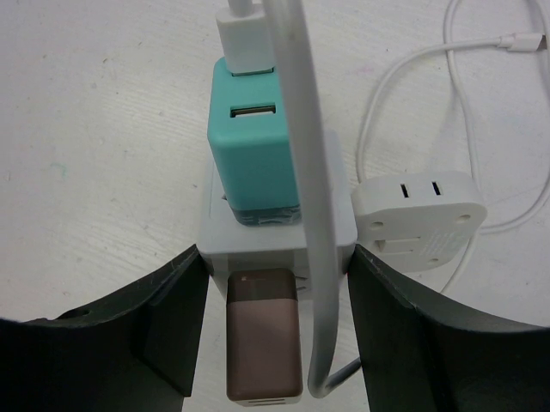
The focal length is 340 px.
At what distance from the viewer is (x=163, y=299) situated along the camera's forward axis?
0.298ft

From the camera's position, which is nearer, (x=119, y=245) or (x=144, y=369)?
(x=144, y=369)

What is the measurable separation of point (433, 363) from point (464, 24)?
0.748ft

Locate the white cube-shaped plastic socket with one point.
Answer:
[259,251]

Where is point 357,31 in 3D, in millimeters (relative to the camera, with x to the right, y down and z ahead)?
(49, -117, 218)

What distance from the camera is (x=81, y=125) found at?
23.0 centimetres

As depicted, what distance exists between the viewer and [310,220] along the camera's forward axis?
11.9 cm

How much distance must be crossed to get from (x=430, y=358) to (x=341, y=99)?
183mm

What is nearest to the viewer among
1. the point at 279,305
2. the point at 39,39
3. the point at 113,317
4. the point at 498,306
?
the point at 113,317

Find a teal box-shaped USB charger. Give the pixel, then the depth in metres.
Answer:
(253,158), 0.100 metres

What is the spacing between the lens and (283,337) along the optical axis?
0.118m

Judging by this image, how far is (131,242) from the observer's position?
0.226 metres

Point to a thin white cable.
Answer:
[400,63]

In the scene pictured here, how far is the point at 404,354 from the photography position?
0.079 metres

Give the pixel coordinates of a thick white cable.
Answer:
[300, 129]

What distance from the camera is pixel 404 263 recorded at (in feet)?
0.564

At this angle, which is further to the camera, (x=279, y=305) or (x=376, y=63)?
(x=376, y=63)

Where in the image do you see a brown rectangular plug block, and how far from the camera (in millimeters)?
(264, 330), 120 millimeters

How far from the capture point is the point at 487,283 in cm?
21.0

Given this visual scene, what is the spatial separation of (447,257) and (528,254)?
0.259ft

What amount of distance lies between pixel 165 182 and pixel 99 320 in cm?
16.9

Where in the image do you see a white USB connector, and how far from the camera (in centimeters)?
(245, 39), 10.3 centimeters

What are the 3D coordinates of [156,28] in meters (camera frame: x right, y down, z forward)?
(-0.085, -0.124, 0.227)
